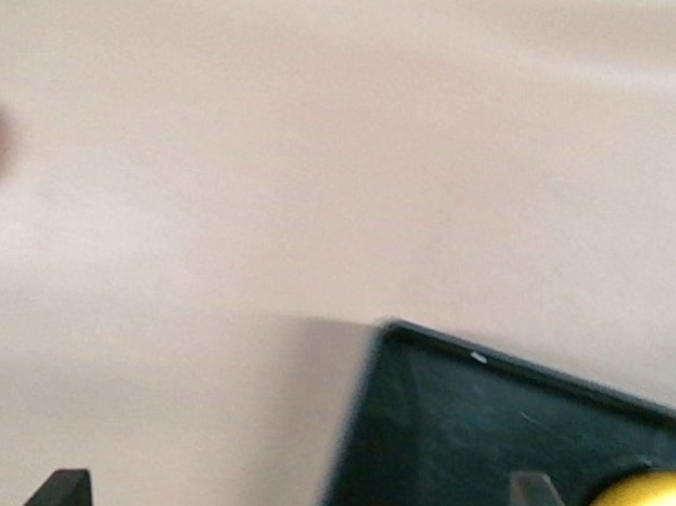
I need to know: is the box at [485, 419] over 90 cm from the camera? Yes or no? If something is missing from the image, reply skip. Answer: no
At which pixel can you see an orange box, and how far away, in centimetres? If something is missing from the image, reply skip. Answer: skip
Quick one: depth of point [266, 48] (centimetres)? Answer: Its depth is about 49.5 cm.
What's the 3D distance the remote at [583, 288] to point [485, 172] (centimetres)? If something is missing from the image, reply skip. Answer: skip
